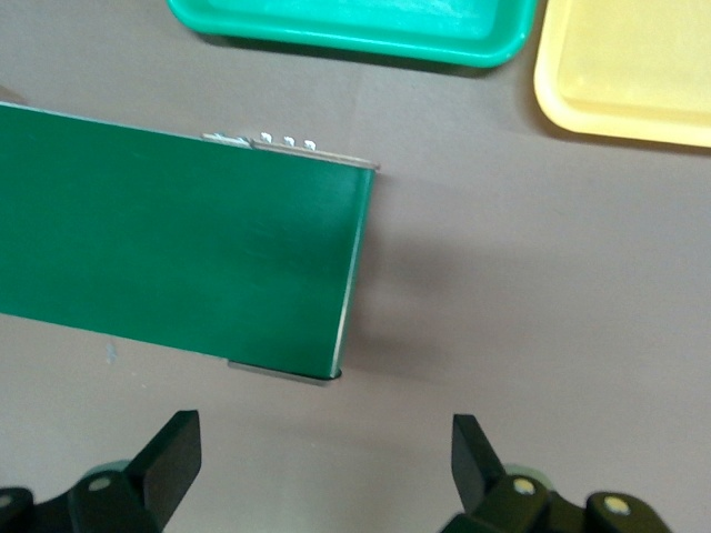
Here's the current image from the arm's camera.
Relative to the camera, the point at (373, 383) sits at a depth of 0.383 meters.
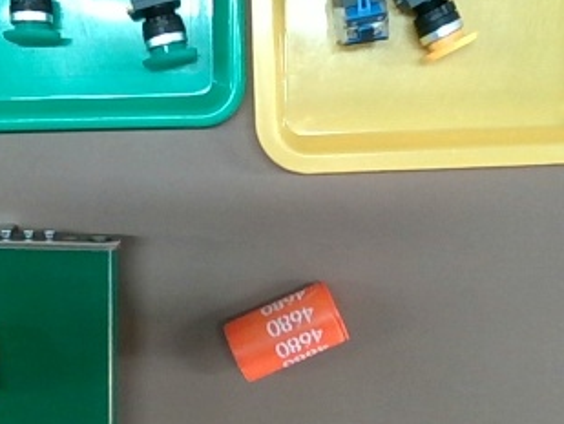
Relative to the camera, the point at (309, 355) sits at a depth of 0.513 meters.
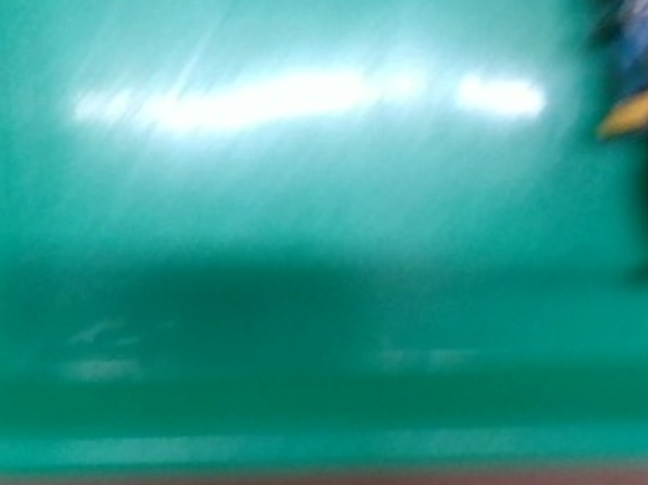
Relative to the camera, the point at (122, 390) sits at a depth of 0.221 meters.
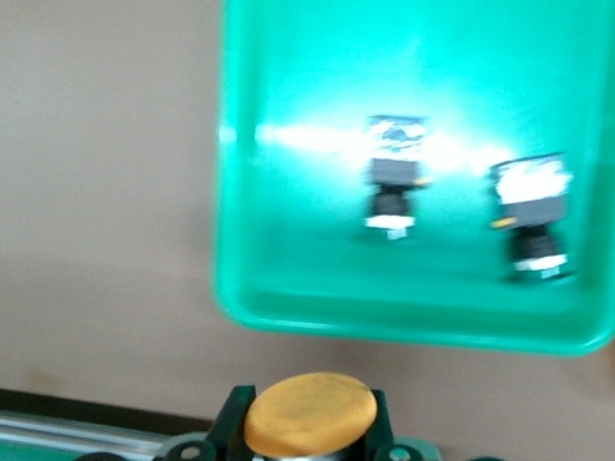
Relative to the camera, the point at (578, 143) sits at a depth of 0.290 meters.
